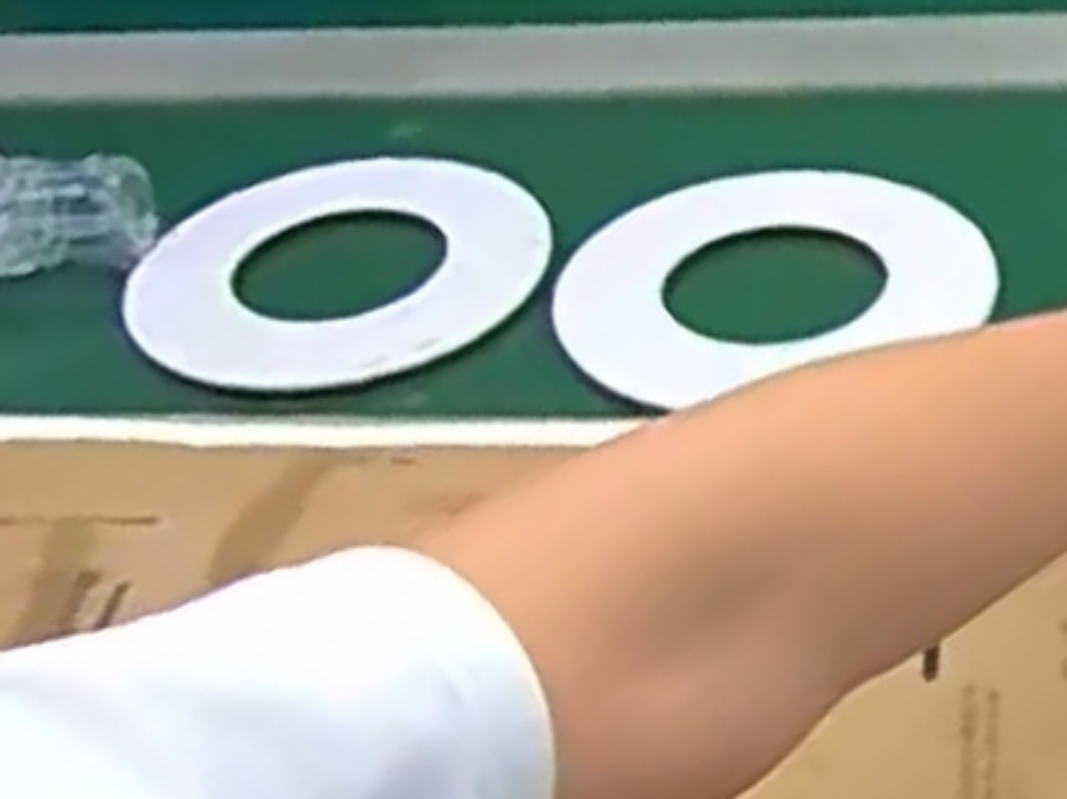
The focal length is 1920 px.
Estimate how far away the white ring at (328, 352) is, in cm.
90.8
